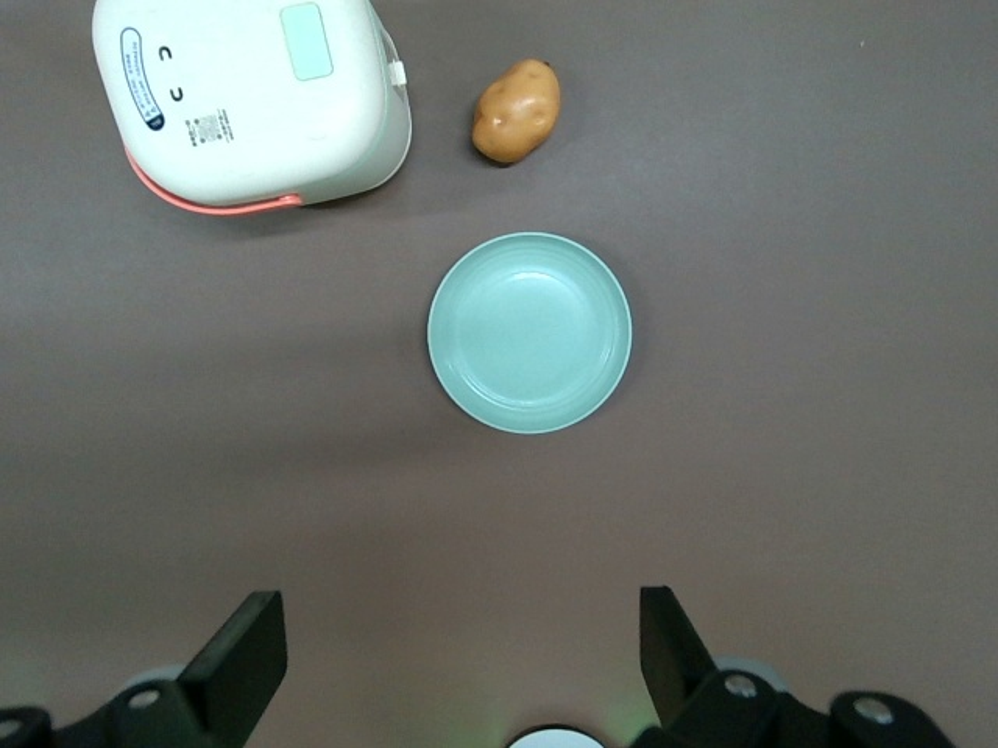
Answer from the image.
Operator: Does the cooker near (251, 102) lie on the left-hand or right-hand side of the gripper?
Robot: left
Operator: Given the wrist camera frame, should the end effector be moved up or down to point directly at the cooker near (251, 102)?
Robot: up
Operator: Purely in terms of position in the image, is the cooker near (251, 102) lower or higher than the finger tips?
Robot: higher
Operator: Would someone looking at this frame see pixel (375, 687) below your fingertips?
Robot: yes
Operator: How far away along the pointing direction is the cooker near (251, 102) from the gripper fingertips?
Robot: 26.7 cm
